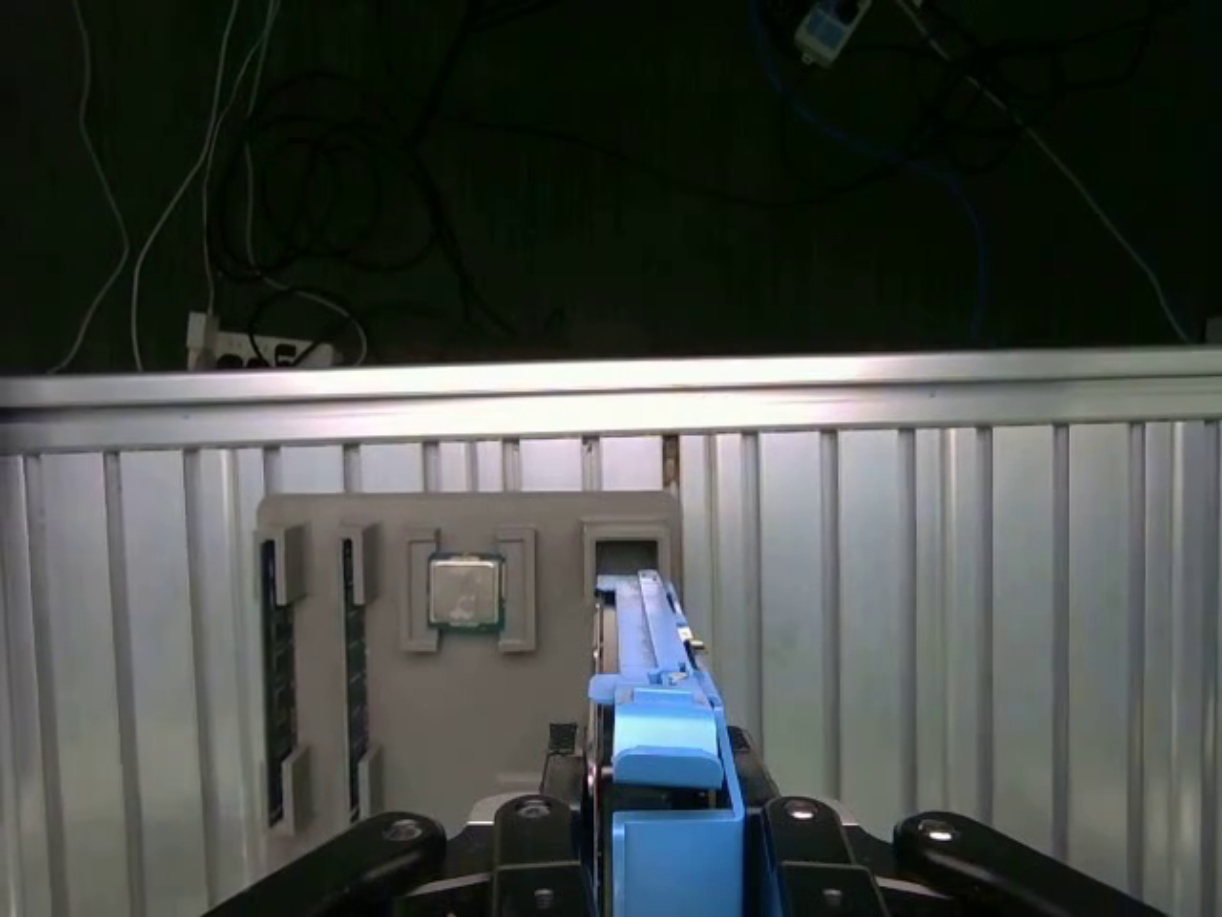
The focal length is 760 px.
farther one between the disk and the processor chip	processor chip
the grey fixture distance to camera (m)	0.373
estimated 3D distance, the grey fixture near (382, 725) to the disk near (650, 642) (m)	0.246
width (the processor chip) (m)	0.036
